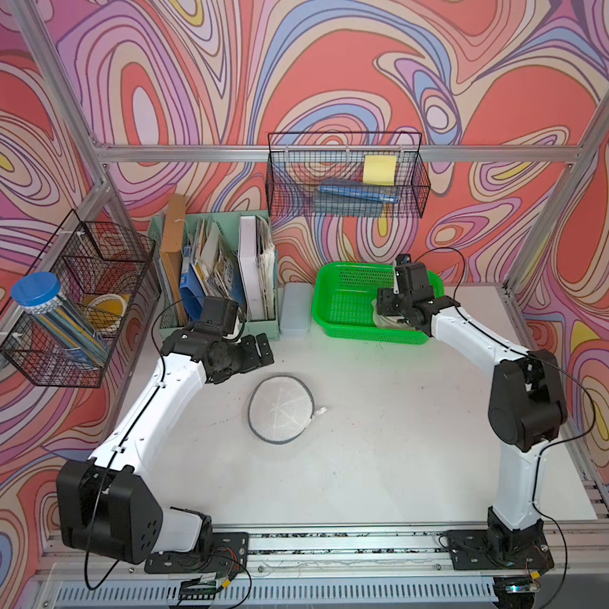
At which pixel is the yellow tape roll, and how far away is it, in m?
(105, 312), 0.713 m
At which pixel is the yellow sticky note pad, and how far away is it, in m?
(378, 170), 0.905 m
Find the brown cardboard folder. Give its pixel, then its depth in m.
(174, 241), 0.858 m
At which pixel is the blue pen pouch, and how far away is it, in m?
(346, 190), 0.892 m
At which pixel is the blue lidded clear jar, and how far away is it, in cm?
(40, 295), 57.8 cm
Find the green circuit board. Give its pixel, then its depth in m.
(194, 588), 0.735 m
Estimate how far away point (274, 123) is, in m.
0.885
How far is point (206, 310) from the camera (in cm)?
63.6
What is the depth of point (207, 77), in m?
0.810
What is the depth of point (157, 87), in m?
0.821
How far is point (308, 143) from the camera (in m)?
0.921
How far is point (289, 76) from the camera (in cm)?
81.0
